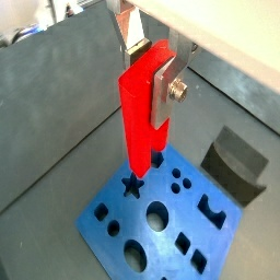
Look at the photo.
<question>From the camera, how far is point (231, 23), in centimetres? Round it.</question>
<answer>roughly 6 centimetres</answer>
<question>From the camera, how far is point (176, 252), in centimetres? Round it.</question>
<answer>roughly 30 centimetres</answer>
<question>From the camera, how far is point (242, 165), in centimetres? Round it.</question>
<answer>roughly 43 centimetres</answer>
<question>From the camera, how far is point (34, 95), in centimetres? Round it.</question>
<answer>roughly 37 centimetres</answer>
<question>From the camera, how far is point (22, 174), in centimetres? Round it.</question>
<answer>roughly 37 centimetres</answer>
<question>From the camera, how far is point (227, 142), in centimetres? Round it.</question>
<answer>roughly 45 centimetres</answer>
